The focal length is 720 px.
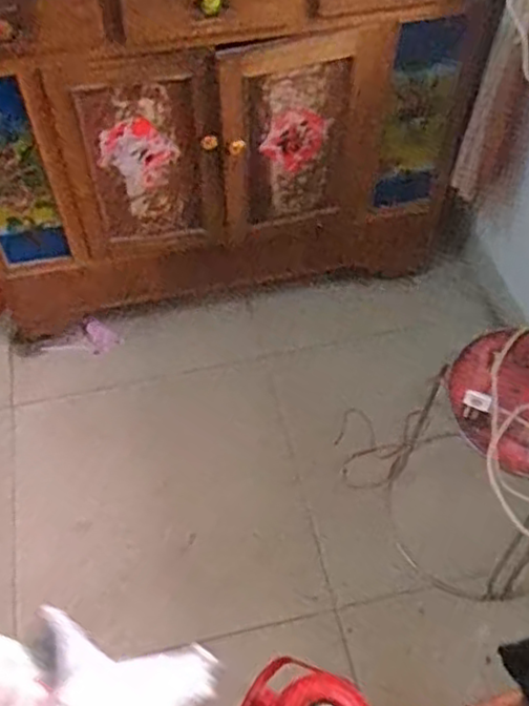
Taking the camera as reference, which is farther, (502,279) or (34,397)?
(34,397)

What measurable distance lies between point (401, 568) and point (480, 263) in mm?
719

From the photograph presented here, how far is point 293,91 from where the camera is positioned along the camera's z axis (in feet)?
4.363

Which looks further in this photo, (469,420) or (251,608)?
(251,608)

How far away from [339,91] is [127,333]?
814mm

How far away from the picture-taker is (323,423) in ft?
5.448

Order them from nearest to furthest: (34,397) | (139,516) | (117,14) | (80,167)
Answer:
(117,14), (80,167), (139,516), (34,397)

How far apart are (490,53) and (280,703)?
118.2 centimetres

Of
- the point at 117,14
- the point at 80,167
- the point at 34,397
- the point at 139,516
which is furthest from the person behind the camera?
the point at 34,397

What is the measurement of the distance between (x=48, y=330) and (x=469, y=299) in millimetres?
1044

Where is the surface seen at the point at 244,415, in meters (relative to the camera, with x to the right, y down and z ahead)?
(-0.051, 0.151, 1.770)

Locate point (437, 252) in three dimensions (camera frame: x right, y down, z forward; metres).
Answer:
(0.411, -0.240, 1.707)

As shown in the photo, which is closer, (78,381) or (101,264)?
(101,264)

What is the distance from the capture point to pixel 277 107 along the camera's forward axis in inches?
53.28

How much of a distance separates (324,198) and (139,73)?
523 millimetres

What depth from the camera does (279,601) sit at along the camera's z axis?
56.05 inches

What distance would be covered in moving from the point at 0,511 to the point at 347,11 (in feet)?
4.013

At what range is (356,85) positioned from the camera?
1363mm

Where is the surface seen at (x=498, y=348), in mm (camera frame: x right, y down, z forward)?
(390, -9, 1212)

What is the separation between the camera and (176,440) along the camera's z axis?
5.739 ft

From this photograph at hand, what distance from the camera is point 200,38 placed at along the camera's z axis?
1216 mm

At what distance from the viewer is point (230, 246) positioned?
5.468 feet

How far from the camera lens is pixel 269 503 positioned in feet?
5.063
